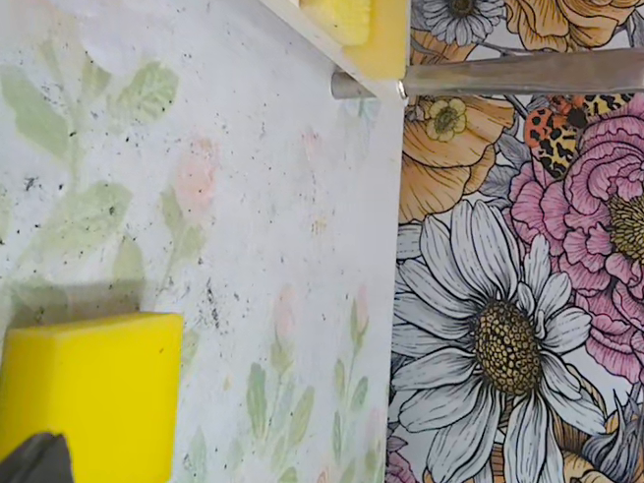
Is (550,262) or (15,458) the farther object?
(550,262)

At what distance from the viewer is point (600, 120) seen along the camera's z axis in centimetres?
82.5

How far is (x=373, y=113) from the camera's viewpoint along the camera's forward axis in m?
0.713

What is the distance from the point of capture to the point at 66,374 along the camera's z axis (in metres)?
0.284

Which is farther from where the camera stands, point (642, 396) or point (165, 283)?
point (642, 396)

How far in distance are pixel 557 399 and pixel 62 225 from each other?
667 mm

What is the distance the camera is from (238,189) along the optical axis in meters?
0.448

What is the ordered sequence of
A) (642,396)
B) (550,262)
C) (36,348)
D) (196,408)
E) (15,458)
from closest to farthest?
1. (15,458)
2. (36,348)
3. (196,408)
4. (642,396)
5. (550,262)

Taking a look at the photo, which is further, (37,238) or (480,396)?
(480,396)

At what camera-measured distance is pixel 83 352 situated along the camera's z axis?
291 mm

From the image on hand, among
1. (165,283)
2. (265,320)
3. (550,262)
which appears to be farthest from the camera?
(550,262)

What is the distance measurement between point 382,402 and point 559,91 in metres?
0.396

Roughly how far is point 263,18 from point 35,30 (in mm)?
210

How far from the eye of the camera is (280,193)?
508 millimetres

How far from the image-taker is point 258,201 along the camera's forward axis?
0.475 m

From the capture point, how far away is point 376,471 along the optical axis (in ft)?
2.508

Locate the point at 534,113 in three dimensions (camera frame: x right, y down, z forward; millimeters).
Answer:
(289, -163, 858)

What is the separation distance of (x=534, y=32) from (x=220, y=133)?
61.6cm

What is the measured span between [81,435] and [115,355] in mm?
30

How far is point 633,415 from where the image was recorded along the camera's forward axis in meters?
0.782

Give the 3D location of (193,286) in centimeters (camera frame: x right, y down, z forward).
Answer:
(-7.2, 2.0, 40.7)

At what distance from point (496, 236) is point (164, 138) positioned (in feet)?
1.916

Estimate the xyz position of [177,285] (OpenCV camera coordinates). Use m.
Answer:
(-0.077, 0.019, 0.391)
